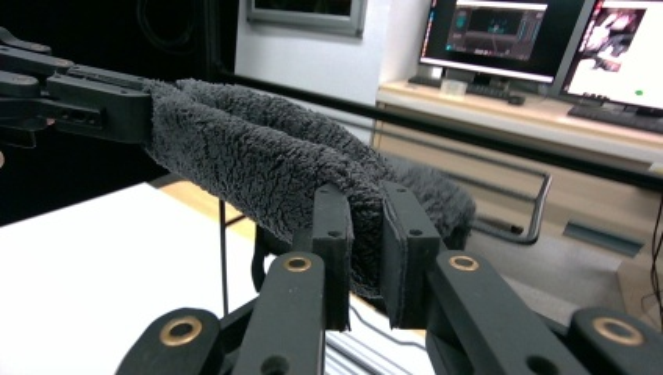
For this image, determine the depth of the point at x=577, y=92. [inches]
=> 53
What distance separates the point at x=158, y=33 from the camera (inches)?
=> 56
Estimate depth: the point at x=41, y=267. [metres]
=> 0.45
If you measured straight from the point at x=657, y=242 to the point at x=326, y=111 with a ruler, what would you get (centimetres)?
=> 131
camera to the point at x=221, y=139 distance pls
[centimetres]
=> 13
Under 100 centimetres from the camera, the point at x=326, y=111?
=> no
